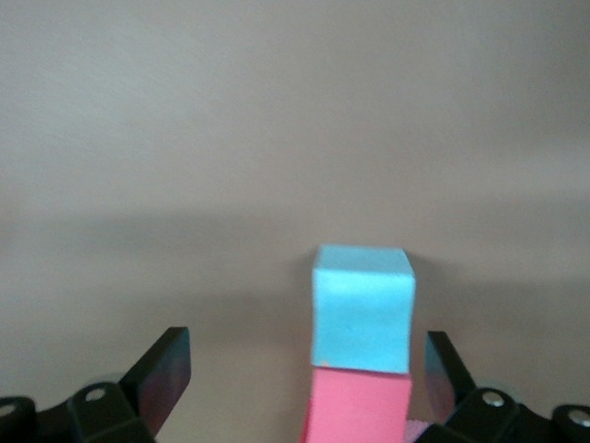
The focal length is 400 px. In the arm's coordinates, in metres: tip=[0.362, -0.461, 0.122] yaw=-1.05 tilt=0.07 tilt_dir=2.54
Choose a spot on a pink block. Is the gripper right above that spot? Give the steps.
Pink block: at (356, 408)
Spot straight below the gripper: (323, 291)
Error right in the image ≈ 0.018 m
Error up in the image ≈ -0.075 m
Image right, in the arm's axes = (cos(yaw), sin(yaw)) = (cos(-1.05), sin(-1.05)) = (0.498, -0.867)
Image up, in the arm's axes = (-sin(yaw), cos(yaw)) = (0.867, 0.498)
Move = error right × image right + error up × image up = 0.018 × (0.498, -0.867) + (-0.075) × (0.867, 0.498) = (-0.056, -0.053) m
New position = tip + move = (0.362, -0.461) + (-0.056, -0.053) = (0.306, -0.514) m
Length of the move = √((-0.056)² + (-0.053)²) = 0.077 m
Lined up (within 0.02 m)? 0.077 ≥ 0.02, so no
